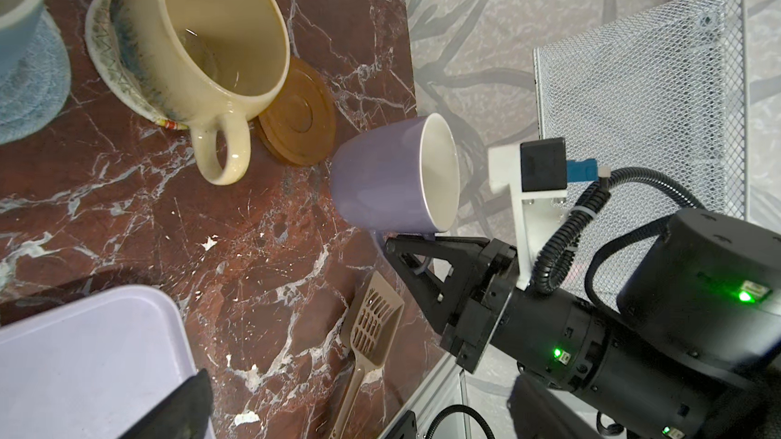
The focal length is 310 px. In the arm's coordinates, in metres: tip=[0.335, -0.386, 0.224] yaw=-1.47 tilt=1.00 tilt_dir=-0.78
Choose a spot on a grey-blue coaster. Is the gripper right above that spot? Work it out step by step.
Grey-blue coaster: pixel (8, 109)
Where the gripper would land: (135, 312)
Error right in the image ≈ -0.070 m
Error up in the image ≈ 0.118 m
Image right, in the arm's axes = (cos(yaw), sin(yaw)) = (cos(-1.47), sin(-1.47)) = (0.101, -0.995)
Image up, in the arm's axes = (-sin(yaw), cos(yaw)) = (0.995, 0.101)
Move = error right · image right + error up · image up = -0.070 · (0.101, -0.995) + 0.118 · (0.995, 0.101) = (0.110, 0.082) m
Goal = tip + move = (0.335, -0.386) + (0.110, 0.082) = (0.445, -0.304) m
Length of the move = √(0.110² + 0.082²) = 0.137 m
Lined up (within 0.02 m)? 0.137 ≥ 0.02, so no
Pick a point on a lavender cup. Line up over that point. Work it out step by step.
Lavender cup: pixel (396, 166)
Where the gripper would land: (135, 312)
Error right in the image ≈ 0.113 m
Error up in the image ≈ 0.097 m
Image right, in the arm's axes = (cos(yaw), sin(yaw)) = (cos(-1.47), sin(-1.47)) = (0.101, -0.995)
Image up, in the arm's axes = (-sin(yaw), cos(yaw)) = (0.995, 0.101)
Move = error right · image right + error up · image up = 0.113 · (0.101, -0.995) + 0.097 · (0.995, 0.101) = (0.108, -0.103) m
Goal = tip + move = (0.335, -0.386) + (0.108, -0.103) = (0.443, -0.489) m
Length of the move = √(0.108² + (-0.103)²) = 0.149 m
Lined up already (within 0.02 m)? 0.149 ≥ 0.02, so no
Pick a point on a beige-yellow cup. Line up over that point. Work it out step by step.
Beige-yellow cup: pixel (200, 32)
Where the gripper would land: (135, 312)
Error right in the image ≈ 0.027 m
Error up in the image ≈ 0.204 m
Image right, in the arm's axes = (cos(yaw), sin(yaw)) = (cos(-1.47), sin(-1.47)) = (0.101, -0.995)
Image up, in the arm's axes = (-sin(yaw), cos(yaw)) = (0.995, 0.101)
Move = error right · image right + error up · image up = 0.027 · (0.101, -0.995) + 0.204 · (0.995, 0.101) = (0.206, -0.006) m
Goal = tip + move = (0.335, -0.386) + (0.206, -0.006) = (0.541, -0.392) m
Length of the move = √(0.206² + (-0.006)²) = 0.206 m
Lined up already (within 0.02 m)? 0.206 ≥ 0.02, so no
